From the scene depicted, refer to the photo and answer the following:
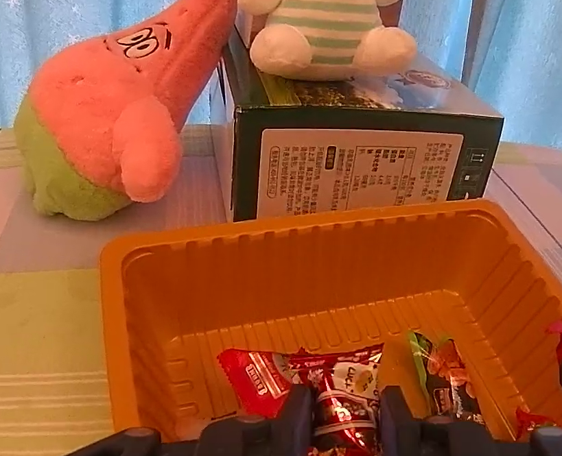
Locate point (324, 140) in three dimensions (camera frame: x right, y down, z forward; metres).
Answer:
(0.029, -0.059, 0.341)

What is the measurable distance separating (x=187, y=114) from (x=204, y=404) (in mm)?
257

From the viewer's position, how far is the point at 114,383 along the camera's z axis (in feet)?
0.702

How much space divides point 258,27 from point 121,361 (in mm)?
235

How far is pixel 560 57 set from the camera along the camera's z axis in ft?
2.024

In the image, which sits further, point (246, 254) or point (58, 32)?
point (58, 32)

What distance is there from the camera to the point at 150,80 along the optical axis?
0.393 meters

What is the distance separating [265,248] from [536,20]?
561 millimetres

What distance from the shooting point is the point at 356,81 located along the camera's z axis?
0.371 meters

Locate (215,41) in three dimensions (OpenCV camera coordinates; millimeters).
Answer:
(-58, -159, 414)

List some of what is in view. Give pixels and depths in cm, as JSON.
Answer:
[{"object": "crinkly red-white candy", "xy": [338, 419], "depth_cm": 14.0}]

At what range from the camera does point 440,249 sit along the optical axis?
343mm

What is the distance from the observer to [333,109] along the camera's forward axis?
330 mm

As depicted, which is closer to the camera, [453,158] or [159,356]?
[159,356]

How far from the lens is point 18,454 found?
24.1 cm

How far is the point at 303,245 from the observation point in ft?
1.021

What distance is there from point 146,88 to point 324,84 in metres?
0.141

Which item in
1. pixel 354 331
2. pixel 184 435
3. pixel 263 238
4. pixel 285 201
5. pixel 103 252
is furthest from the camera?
pixel 285 201
